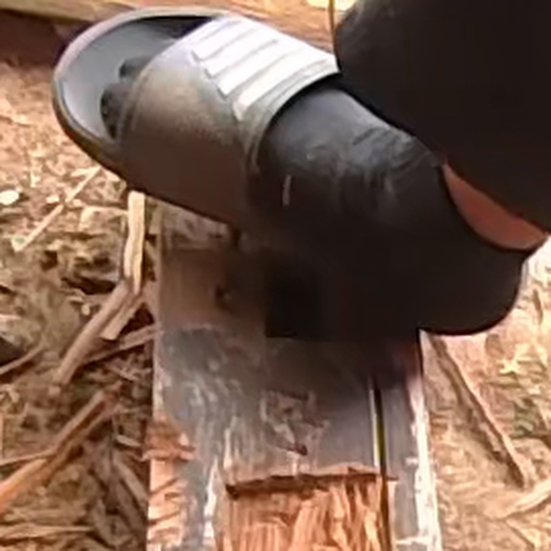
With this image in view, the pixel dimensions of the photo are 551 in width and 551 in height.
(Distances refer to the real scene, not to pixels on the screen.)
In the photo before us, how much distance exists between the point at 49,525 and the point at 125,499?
0.042 metres

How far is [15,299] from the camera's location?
0.677 m

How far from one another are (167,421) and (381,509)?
0.112m

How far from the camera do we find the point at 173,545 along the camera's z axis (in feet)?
1.754

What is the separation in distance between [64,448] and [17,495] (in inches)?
1.38

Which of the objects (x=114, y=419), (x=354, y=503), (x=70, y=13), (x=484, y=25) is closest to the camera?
(x=484, y=25)

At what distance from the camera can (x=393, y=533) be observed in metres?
0.550

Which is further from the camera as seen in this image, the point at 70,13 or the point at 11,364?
the point at 70,13

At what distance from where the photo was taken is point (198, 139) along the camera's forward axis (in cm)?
56.4

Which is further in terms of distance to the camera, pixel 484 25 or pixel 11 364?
pixel 11 364

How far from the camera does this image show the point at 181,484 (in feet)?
1.802

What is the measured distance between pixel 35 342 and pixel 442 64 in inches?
13.89

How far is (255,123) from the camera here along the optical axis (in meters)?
0.552

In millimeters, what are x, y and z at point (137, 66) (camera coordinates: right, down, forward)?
(-72, -109, 602)

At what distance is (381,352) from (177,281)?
0.369 ft

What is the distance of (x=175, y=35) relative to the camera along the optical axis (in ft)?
2.039

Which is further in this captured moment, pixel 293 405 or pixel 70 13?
pixel 70 13

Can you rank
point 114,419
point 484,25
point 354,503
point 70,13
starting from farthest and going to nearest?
1. point 70,13
2. point 114,419
3. point 354,503
4. point 484,25

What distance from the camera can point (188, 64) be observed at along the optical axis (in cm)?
57.4

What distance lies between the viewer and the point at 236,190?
576 millimetres

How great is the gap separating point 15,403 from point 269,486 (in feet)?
0.559

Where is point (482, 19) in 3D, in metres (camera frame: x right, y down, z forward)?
(0.064, -0.079, 0.364)

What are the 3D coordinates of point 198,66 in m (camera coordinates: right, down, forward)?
(-0.038, -0.103, 0.572)
